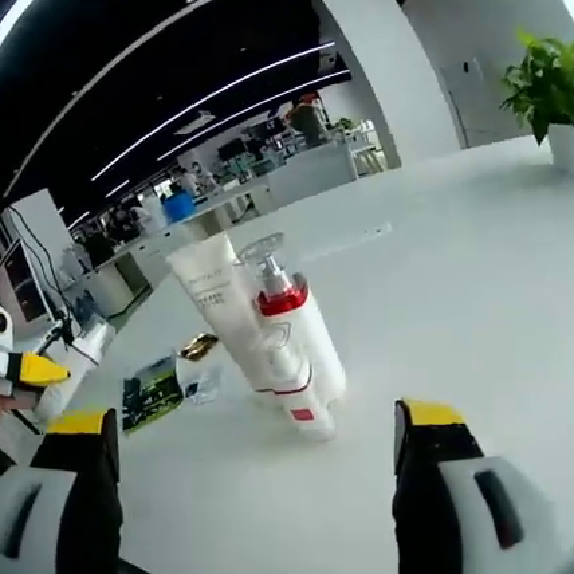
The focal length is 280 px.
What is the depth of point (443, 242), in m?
0.387
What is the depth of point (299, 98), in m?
4.523
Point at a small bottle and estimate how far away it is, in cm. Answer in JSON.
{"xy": [289, 368], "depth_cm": 18.2}
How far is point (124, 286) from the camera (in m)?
3.630
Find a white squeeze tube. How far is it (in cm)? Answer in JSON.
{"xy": [205, 267], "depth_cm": 21.8}
